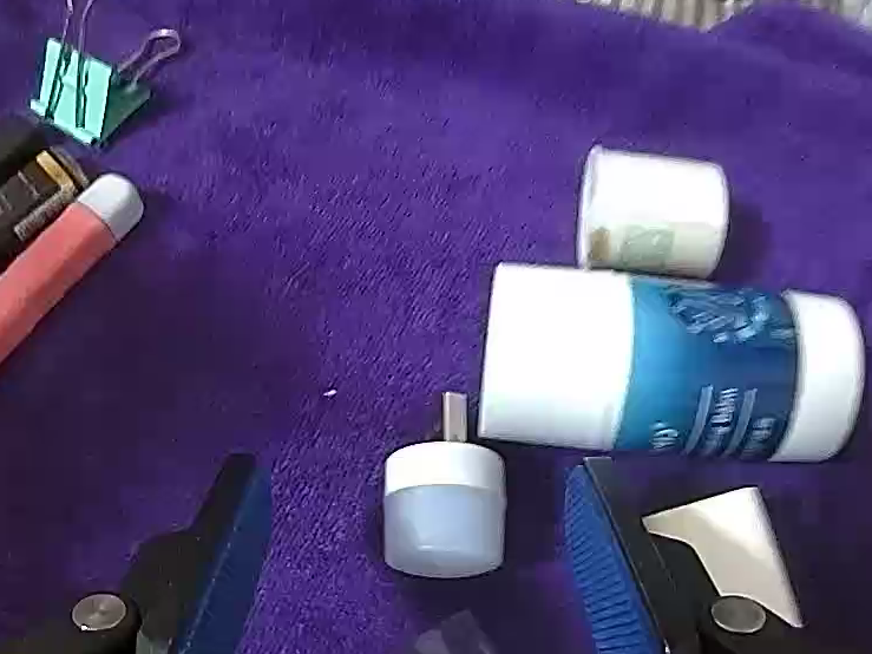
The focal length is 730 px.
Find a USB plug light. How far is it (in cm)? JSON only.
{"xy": [445, 507], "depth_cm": 12.6}
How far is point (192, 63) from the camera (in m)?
0.232
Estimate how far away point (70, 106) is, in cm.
21.5
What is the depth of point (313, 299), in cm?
17.8
